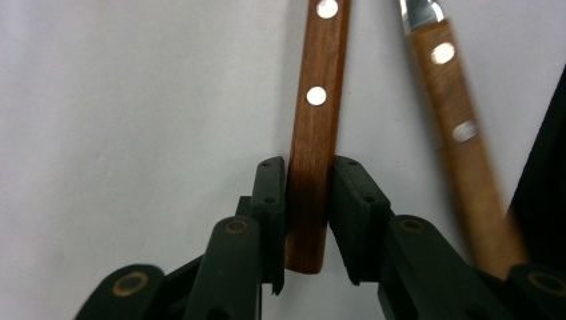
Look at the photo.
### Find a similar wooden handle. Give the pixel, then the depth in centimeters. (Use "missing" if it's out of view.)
(x=462, y=136), 10.0 centimetres

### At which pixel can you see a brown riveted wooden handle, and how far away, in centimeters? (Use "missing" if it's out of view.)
(x=318, y=100), 8.8 centimetres

